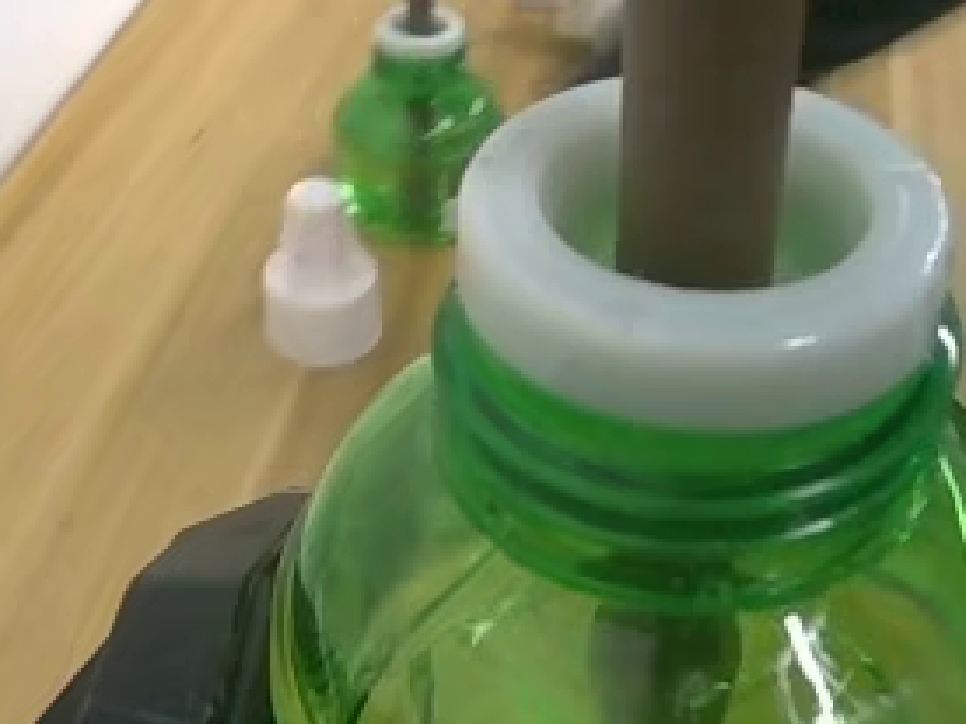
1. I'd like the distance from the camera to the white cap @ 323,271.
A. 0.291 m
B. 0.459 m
A.
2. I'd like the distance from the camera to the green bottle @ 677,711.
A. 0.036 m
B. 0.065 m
B.
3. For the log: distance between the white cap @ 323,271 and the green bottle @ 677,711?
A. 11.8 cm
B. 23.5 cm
B.
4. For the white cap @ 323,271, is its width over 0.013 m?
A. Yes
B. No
A.
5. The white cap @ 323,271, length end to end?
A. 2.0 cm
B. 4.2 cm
B.
